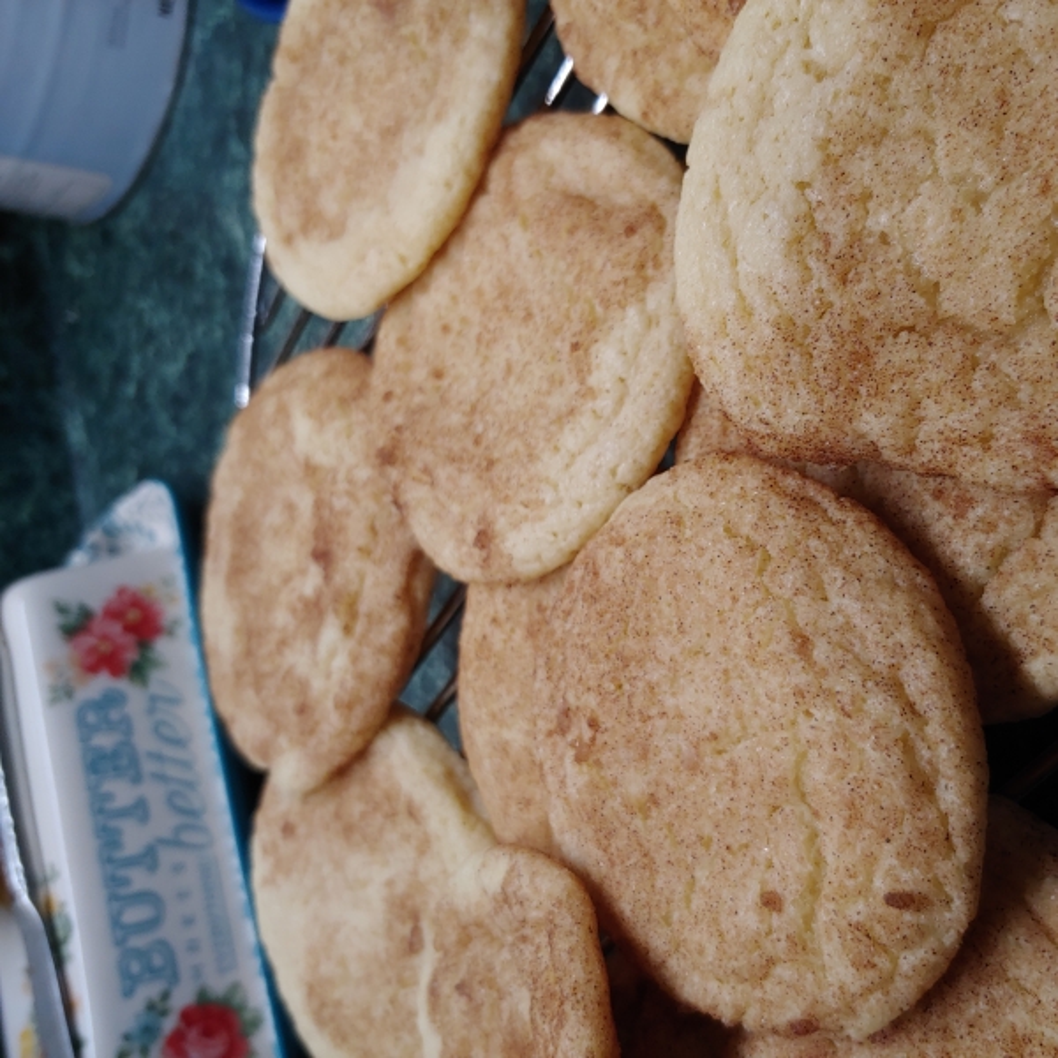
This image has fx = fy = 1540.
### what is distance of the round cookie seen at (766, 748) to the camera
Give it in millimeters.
213 millimetres

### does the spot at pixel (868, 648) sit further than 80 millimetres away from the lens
Yes

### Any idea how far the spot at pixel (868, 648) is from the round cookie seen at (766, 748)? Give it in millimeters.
20 millimetres

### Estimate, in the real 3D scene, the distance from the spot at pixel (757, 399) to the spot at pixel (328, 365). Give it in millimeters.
114 millimetres

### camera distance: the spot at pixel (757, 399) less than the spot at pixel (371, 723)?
Yes

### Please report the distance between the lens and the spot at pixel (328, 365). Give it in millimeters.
302 millimetres

